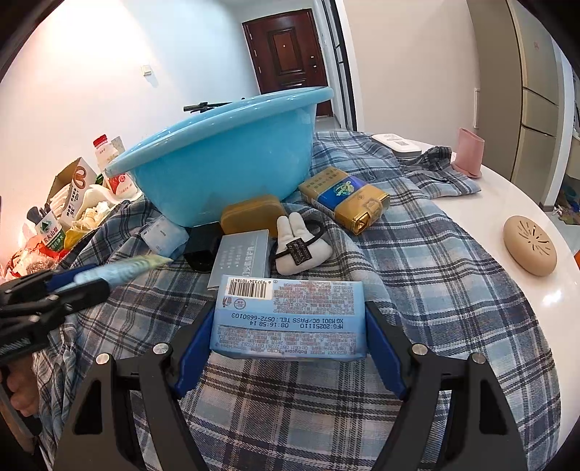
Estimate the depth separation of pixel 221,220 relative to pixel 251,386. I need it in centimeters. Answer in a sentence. Pixel 221,220 sits 8.4 cm further back.
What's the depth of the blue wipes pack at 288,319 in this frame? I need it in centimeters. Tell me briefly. 10.0 cm, roughly.
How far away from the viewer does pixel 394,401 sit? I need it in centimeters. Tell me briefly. Maybe 9.3 cm.
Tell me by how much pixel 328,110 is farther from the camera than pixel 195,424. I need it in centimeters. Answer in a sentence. Pixel 328,110 sits 320.9 cm further back.
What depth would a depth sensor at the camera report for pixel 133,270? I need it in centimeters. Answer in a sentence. I'd estimate 14.0 cm.
